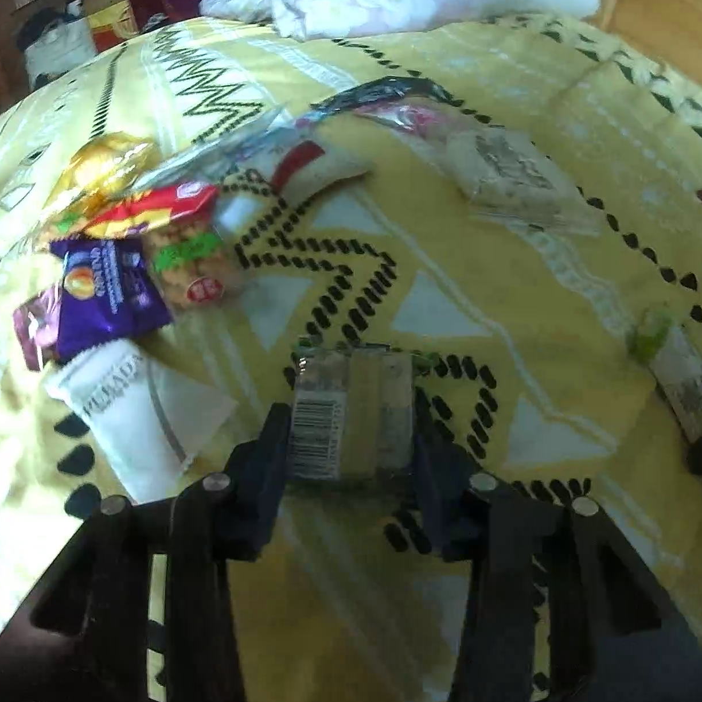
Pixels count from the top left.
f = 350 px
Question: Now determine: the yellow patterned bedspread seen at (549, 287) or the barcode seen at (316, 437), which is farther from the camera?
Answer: the yellow patterned bedspread

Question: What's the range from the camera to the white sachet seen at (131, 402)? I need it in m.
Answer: 0.107 metres

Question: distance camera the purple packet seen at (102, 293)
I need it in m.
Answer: 0.124 metres

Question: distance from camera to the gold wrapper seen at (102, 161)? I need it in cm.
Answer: 14.3 centimetres

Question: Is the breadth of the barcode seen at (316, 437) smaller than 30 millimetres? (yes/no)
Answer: yes

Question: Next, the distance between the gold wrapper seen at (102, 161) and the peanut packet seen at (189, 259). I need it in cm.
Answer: 8.7 centimetres

